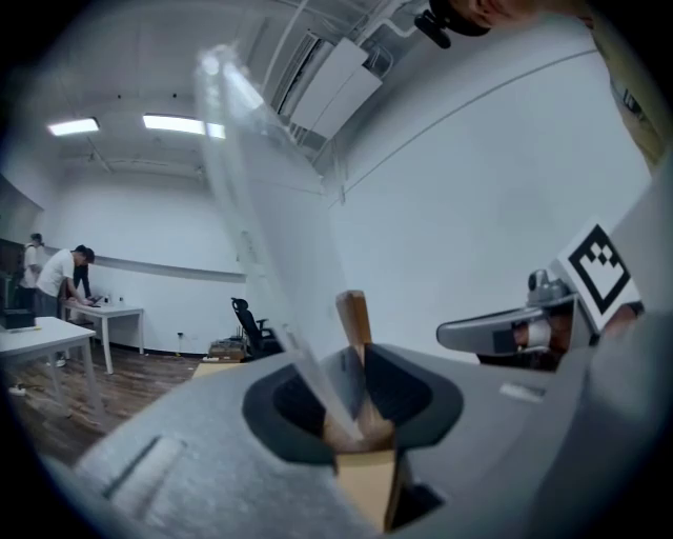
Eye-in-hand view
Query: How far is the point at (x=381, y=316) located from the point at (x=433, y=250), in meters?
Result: 0.503 m.
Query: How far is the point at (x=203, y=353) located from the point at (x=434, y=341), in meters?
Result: 2.983 m.
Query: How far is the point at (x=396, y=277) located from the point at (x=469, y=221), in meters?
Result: 0.476 m.
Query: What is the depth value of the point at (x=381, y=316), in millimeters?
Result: 954 mm.
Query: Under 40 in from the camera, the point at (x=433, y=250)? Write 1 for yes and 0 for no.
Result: 1
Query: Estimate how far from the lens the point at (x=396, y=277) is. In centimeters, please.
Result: 89.1 cm.
